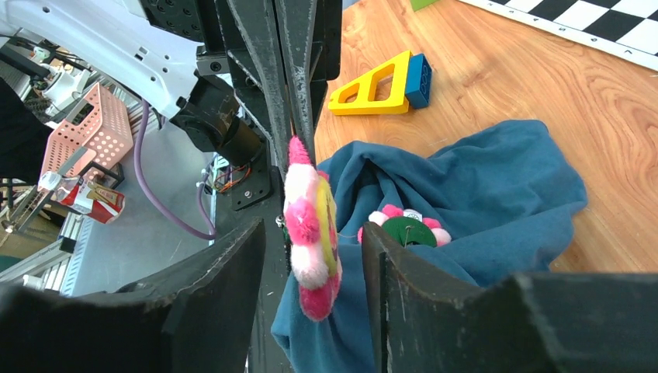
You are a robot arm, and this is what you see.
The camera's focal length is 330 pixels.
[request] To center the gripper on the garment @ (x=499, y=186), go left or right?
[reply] right
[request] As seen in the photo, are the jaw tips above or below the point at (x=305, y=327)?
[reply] above
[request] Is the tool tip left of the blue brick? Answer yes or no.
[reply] yes
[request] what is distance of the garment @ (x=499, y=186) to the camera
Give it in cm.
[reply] roughly 28.8 centimetres
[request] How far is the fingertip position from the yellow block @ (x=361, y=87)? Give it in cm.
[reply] roughly 35.5 centimetres
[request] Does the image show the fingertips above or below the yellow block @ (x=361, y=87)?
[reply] below
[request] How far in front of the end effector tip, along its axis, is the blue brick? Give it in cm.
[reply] roughly 28.3 centimetres
